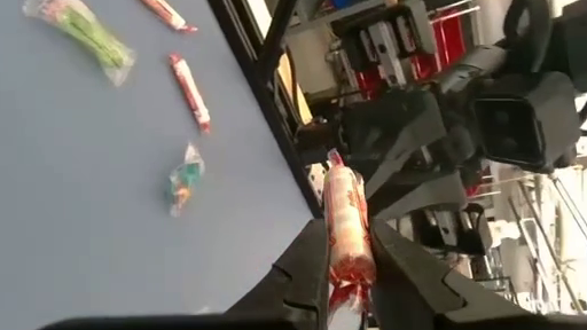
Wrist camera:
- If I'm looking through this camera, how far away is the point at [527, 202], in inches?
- 159.0 inches
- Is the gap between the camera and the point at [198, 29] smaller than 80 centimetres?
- Yes
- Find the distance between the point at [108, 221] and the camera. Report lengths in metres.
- 0.261 metres
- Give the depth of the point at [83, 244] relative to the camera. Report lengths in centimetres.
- 24.1 centimetres
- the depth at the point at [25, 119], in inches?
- 8.8 inches
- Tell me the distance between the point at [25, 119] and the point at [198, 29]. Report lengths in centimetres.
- 22.8 centimetres
